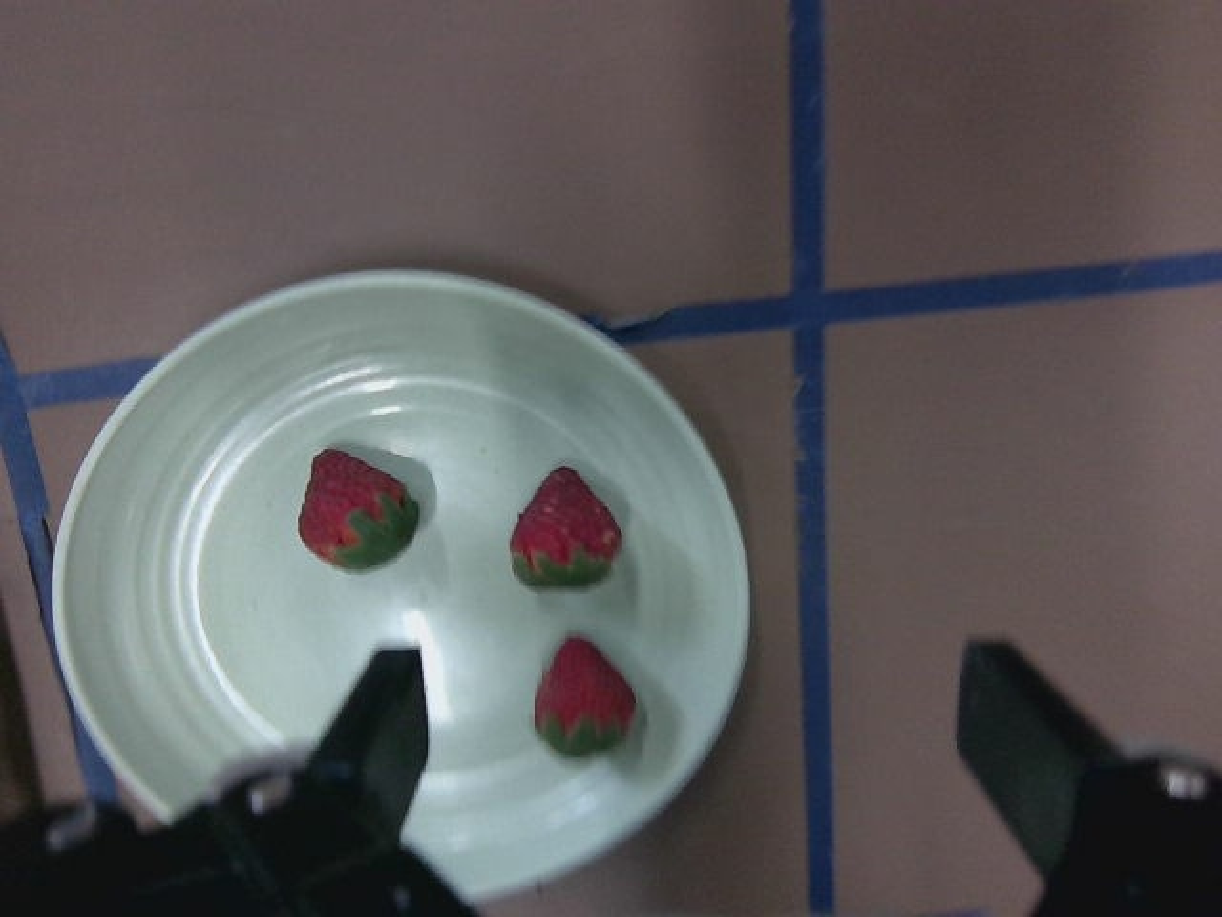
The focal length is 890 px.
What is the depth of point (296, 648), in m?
0.278
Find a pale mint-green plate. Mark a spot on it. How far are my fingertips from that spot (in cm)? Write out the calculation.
Where the fingertips would meet: pixel (691, 672), depth ≈ 15.9 cm
Pale mint-green plate: pixel (214, 644), depth ≈ 27.5 cm
Ahead = object depth − fingertip depth = 27.5 − 15.9 = 11.6 cm
Right of the fingertips ≈ -13.8 cm
Down from the fingertips ≈ 2.0 cm
Total distance = √(ahead² + right² + down²) = √(11.6² + (-13.8)² + 2.0²) = 18.1 cm
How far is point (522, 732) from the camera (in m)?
0.290
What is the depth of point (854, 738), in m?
0.305
